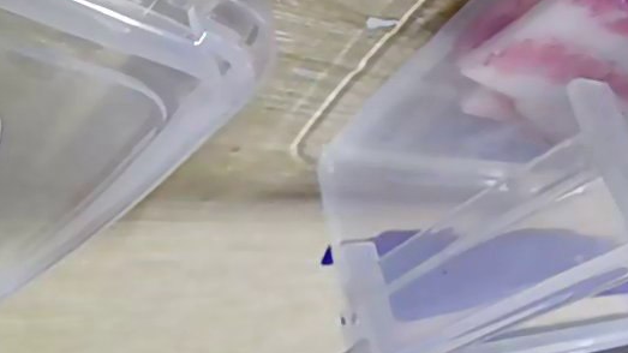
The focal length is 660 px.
Where along the depth axis is the spot at pixel x=282, y=269, counting from the camera in centimetres? Round it. Write numbers in words.
twenty-eight centimetres

Where along the depth axis is the spot at pixel x=203, y=281, counting from the camera in centimetres? Round it. Write numbers in words.
twenty-seven centimetres

Estimate depth: the spot at pixel x=364, y=69. (in centimetres) Round it. Write numbers in words.
fifteen centimetres

Check whether the spot at pixel x=97, y=130 lies at a greater depth than the spot at pixel x=241, y=160. Reply YES or NO.
NO

In this picture, how far from the camera is the spot at pixel x=131, y=299 in centimetres? Round it. Write numbers in words.
twenty-seven centimetres

the depth at the spot at pixel x=531, y=10 in centimetres? Round it. Write numbers in words.
thirteen centimetres

Checking: how far is the spot at pixel x=364, y=69 from the spot at pixel x=131, y=299 in centimetres? Round it. Write numbers in words.
seventeen centimetres

